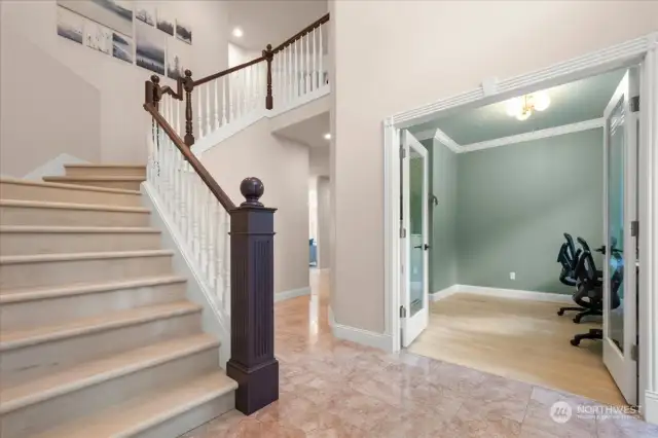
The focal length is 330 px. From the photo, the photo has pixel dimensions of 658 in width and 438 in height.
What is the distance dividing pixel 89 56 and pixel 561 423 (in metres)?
5.57

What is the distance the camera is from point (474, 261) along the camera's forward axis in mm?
5598

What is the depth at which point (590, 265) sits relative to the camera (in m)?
3.37

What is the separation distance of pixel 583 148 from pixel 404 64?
11.8ft

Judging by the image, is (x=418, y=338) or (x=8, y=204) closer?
(x=8, y=204)

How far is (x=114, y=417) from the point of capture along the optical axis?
1.49m

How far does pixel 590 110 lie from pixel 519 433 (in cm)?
431

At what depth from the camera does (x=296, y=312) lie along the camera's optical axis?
418 centimetres

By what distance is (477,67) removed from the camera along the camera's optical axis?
2.33 m

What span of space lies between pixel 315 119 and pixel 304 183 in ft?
4.20

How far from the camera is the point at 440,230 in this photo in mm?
5328

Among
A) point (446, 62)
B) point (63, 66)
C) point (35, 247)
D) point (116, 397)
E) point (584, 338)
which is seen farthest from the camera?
point (63, 66)

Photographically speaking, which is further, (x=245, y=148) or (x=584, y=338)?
(x=245, y=148)

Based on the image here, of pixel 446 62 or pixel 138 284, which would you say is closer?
pixel 138 284

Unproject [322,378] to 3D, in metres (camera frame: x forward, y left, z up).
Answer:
(2.27, 0.05, -1.11)

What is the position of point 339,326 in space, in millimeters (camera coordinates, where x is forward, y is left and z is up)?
(3125, -104, -1032)

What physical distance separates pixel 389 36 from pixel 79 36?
3632 millimetres

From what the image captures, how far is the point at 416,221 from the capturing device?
3408 mm

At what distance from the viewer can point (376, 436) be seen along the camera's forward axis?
1643mm

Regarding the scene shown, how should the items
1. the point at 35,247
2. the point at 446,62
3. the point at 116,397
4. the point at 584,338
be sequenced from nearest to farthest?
the point at 116,397, the point at 35,247, the point at 446,62, the point at 584,338

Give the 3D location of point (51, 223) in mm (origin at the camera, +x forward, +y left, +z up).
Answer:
(2221, 1891, -32)

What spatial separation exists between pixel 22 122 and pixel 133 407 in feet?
11.4

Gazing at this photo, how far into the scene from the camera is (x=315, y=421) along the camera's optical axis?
5.79ft
